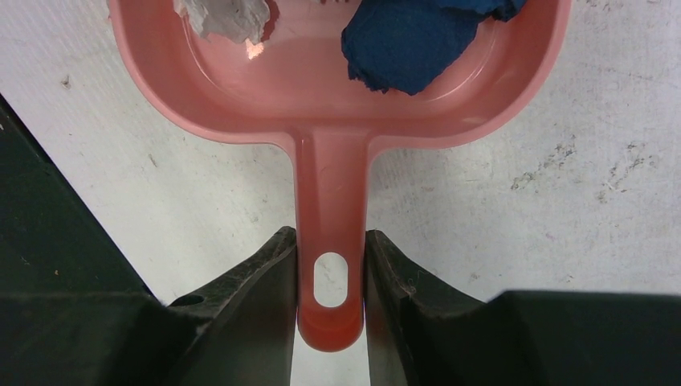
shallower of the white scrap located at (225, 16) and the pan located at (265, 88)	white scrap
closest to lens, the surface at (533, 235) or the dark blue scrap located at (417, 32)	dark blue scrap located at (417, 32)
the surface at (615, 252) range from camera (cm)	16.8
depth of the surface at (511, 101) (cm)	11.1
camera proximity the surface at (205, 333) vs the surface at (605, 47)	surface at (205, 333)
